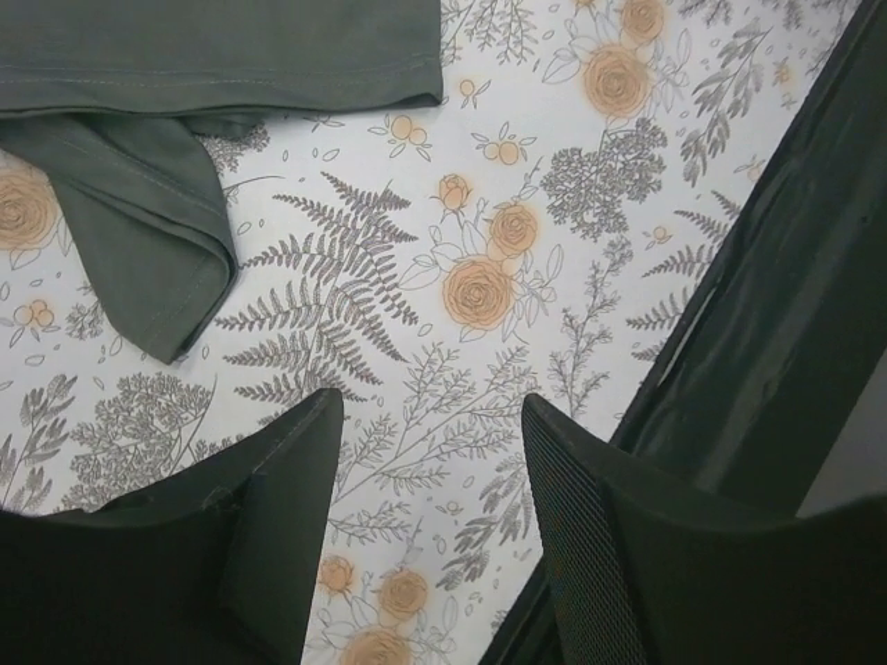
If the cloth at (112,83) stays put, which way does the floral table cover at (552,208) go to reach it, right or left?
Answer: left
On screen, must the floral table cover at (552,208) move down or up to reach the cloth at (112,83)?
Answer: up
